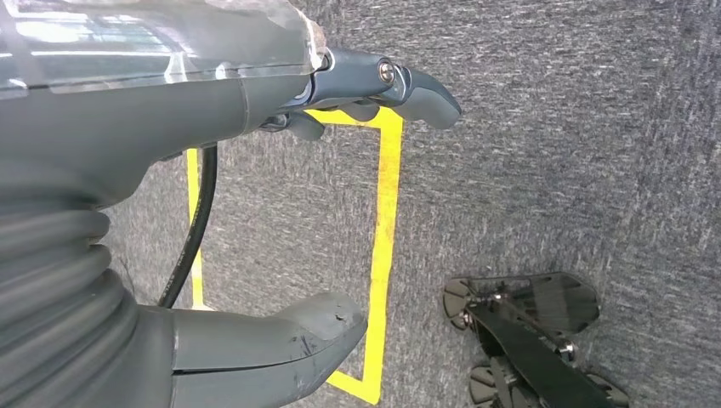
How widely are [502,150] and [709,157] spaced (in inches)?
9.93

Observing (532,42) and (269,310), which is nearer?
(532,42)

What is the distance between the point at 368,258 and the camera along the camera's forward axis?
2.424ft

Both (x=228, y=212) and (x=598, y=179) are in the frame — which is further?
(x=228, y=212)

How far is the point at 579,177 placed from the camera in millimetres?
540

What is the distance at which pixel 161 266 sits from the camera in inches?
46.51

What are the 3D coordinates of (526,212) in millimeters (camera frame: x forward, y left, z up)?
(584, -265, -9)

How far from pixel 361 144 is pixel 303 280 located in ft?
1.10

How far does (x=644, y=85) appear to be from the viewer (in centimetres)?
48.6

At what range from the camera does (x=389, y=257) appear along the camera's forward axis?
71.6cm

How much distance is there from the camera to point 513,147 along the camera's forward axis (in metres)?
0.58

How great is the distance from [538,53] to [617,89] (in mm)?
118

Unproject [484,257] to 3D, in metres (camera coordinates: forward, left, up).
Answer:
(0.628, -0.212, -0.086)

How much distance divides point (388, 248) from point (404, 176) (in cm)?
14.4

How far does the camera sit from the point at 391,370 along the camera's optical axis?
29.72 inches

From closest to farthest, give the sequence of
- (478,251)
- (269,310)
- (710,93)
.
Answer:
(710,93)
(478,251)
(269,310)

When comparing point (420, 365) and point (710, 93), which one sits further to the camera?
point (420, 365)

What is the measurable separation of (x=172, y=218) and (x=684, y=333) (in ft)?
3.91

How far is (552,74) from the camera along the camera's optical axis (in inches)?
21.14

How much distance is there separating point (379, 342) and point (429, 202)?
0.31 metres

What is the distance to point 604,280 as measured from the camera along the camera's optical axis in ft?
1.79

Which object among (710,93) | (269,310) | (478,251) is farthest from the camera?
(269,310)

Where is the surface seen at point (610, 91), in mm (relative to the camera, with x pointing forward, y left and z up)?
(506, -347, 161)
